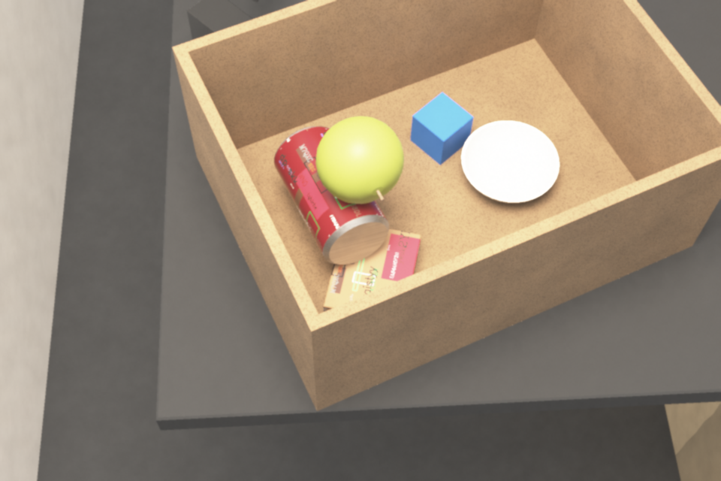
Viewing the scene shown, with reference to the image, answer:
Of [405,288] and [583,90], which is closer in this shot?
[405,288]

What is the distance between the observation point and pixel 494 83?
1.099 metres

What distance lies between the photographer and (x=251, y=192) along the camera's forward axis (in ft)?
2.726

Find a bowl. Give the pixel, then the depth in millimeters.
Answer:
[510, 161], 1045 millimeters

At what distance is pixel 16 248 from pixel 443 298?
3.335ft

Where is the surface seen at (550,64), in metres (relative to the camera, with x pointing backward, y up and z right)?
(-1.113, 0.190, 0.204)

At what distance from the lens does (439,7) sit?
1.009m

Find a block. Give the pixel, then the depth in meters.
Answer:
[441, 128], 1.017 meters

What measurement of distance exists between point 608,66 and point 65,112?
4.251ft

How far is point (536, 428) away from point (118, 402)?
2.345 ft

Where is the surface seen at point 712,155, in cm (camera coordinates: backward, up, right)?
(-85.4, 7.0, 29.1)

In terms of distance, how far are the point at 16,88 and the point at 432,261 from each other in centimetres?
97.2

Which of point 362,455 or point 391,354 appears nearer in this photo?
point 391,354

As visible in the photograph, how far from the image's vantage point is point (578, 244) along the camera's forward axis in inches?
34.20

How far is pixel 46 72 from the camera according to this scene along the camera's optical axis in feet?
6.173

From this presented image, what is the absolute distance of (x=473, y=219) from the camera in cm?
101.5

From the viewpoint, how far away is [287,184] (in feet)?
3.155

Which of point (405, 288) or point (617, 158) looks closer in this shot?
point (405, 288)

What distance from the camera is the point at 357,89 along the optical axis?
1061mm
